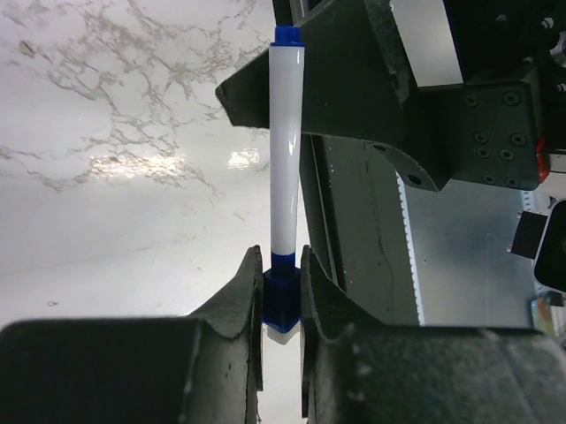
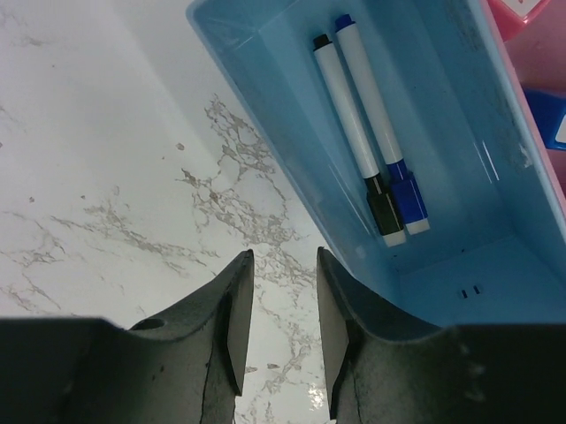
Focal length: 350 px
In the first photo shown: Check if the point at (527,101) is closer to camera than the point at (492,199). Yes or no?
Yes
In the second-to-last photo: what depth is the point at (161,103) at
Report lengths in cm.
30.3 centimetres
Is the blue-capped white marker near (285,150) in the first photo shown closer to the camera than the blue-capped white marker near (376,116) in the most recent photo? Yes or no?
Yes
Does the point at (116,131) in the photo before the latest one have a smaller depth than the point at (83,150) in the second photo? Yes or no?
No
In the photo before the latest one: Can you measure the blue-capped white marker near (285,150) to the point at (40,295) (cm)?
23.8 centimetres
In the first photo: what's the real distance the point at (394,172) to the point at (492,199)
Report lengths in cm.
25.3 centimetres
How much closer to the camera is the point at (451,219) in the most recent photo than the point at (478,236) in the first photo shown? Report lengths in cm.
36.7 centimetres
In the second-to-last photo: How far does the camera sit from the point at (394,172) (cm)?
45.6 centimetres
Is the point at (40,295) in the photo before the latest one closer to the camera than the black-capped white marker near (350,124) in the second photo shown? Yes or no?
No
